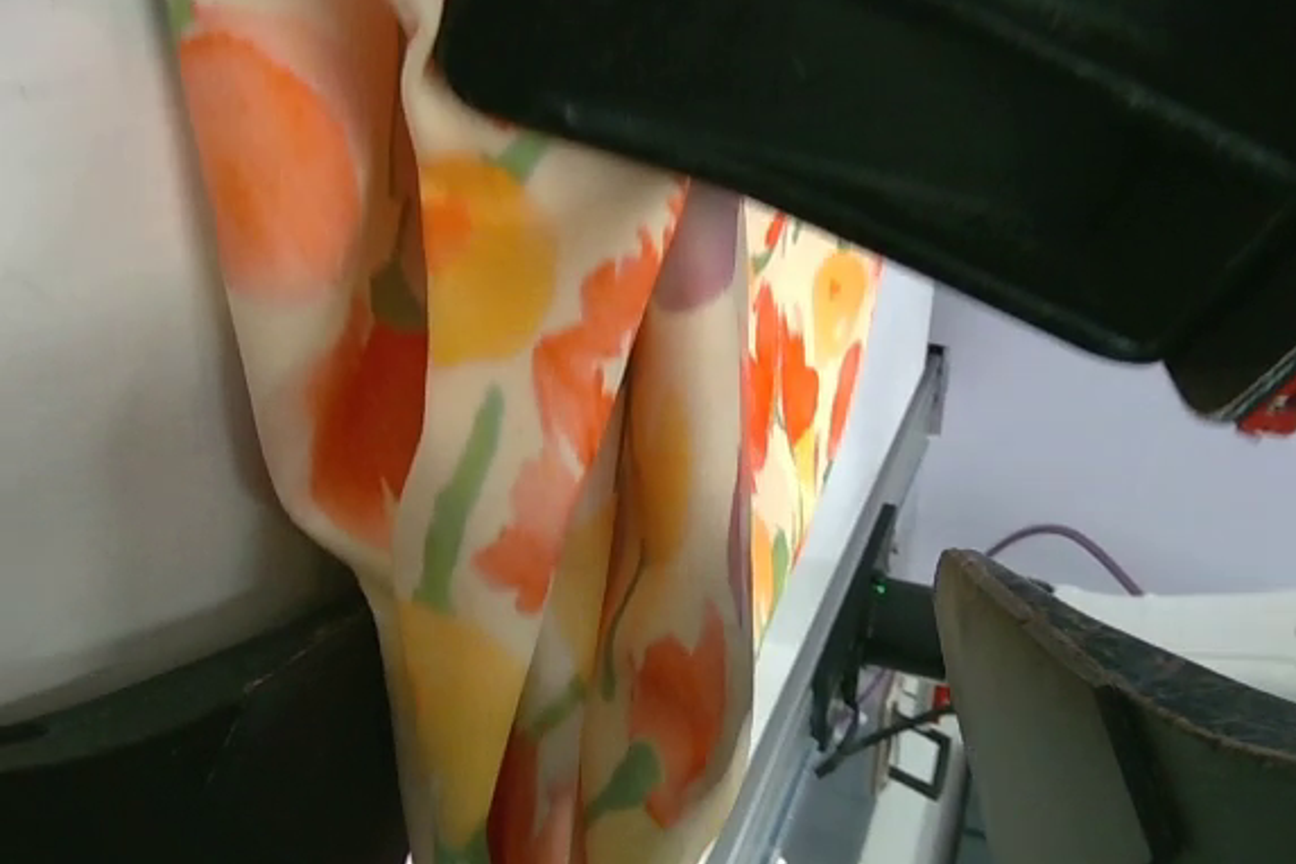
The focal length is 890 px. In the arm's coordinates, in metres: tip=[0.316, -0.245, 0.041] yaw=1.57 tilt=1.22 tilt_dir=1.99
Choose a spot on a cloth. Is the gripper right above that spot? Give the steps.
Cloth: at (566, 593)
Where the gripper would land: (514, 525)
Gap right in the image ≈ -0.041 m, ignoring height (the point only appears right of the landing spot because of the viewpoint)
Gap up in the image ≈ 0.022 m, ignoring height (the point only appears below the landing spot because of the viewpoint)
Image right, in the arm's axes = (cos(yaw), sin(yaw)) = (cos(1.57), sin(1.57)) = (0.001, 1.000)
Image up, in the arm's axes = (-sin(yaw), cos(yaw)) = (-1.000, 0.001)
Move = gap right · image right + gap up · image up = -0.041 · (0.001, 1.000) + 0.022 · (-1.000, 0.001) = (-0.022, -0.041) m
Goal = tip + move = (0.316, -0.245) + (-0.022, -0.041) = (0.294, -0.286) m
Distance to move = √((-0.022)² + (-0.041)²) = 0.047 m
Lined up (within 0.02 m)? 0.047 ≥ 0.02, so no
